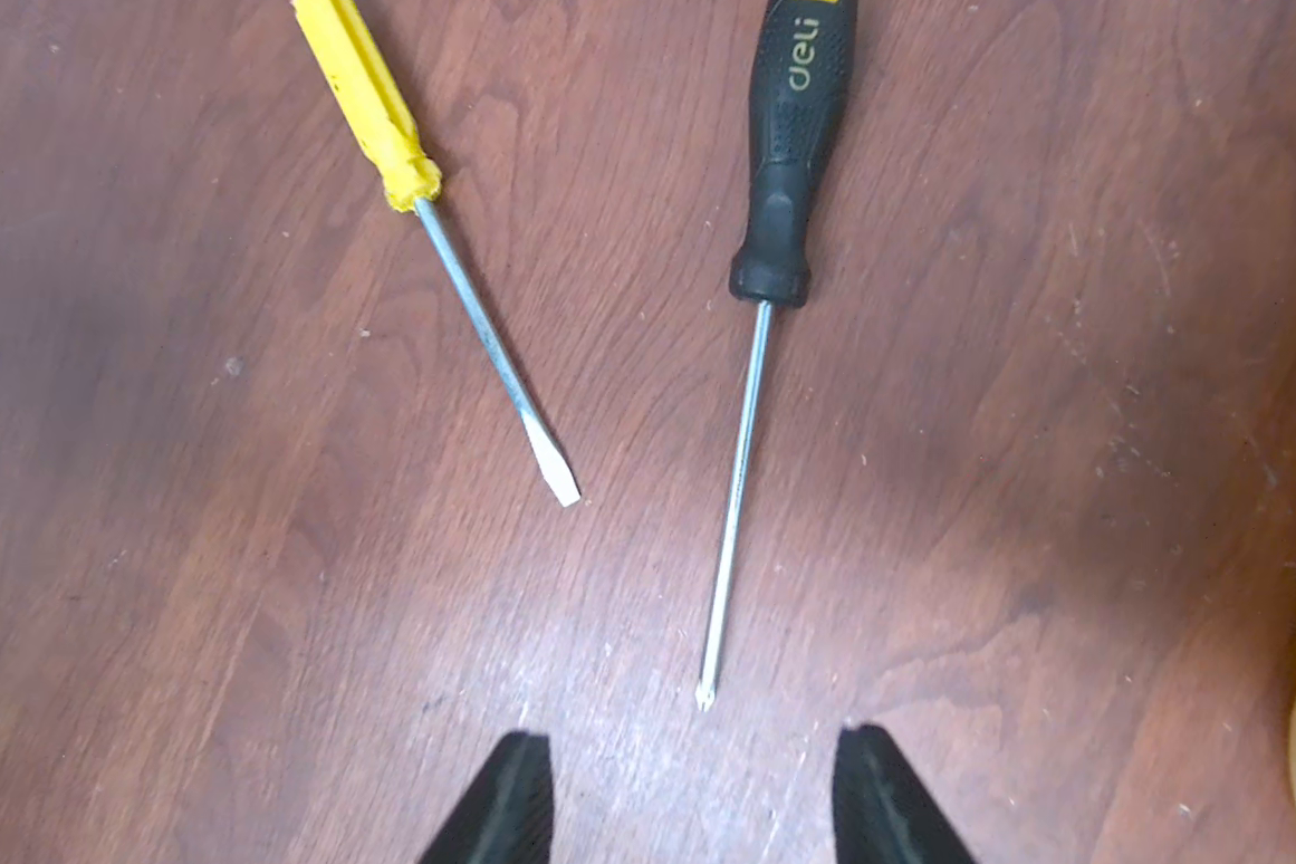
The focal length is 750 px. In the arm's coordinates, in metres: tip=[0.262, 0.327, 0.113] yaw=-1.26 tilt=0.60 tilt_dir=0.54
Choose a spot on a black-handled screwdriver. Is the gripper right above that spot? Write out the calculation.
Black-handled screwdriver: at (805, 41)
Going straight down, the gripper lands at: (767, 607)
Gap right in the picture ≈ 0.012 m
Gap up in the picture ≈ 0.135 m
Picture right, in the arm's axes = (cos(yaw), sin(yaw)) = (cos(-1.26), sin(-1.26)) = (0.306, -0.952)
Picture up, in the arm's axes = (-sin(yaw), cos(yaw)) = (0.952, 0.306)
Move = gap right * picture right + gap up * picture up = 0.012 * (0.306, -0.952) + 0.135 * (0.952, 0.306) = (0.132, 0.030) m
Goal = tip + move = (0.262, 0.327) + (0.132, 0.030) = (0.394, 0.357) m
Distance to move = sqrt(0.132^2 + 0.030^2) = 0.135 m
Lined up (within 0.02 m)? 0.135 >= 0.02, so no
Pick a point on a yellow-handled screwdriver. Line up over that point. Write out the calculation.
Yellow-handled screwdriver: at (328, 18)
Going straight down, the gripper lands at: (767, 607)
Gap right in the picture ≈ -0.127 m
Gap up in the picture ≈ 0.156 m
Picture right, in the arm's axes = (cos(yaw), sin(yaw)) = (cos(-1.26), sin(-1.26)) = (0.306, -0.952)
Picture up, in the arm's axes = (-sin(yaw), cos(yaw)) = (0.952, 0.306)
Move = gap right * picture right + gap up * picture up = -0.127 * (0.306, -0.952) + 0.156 * (0.952, 0.306) = (0.110, 0.169) m
Goal = tip + move = (0.262, 0.327) + (0.110, 0.169) = (0.372, 0.496) m
Distance to move = sqrt(0.110^2 + 0.169^2) = 0.202 m
Already lined up (within 0.02 m)? 0.202 >= 0.02, so no
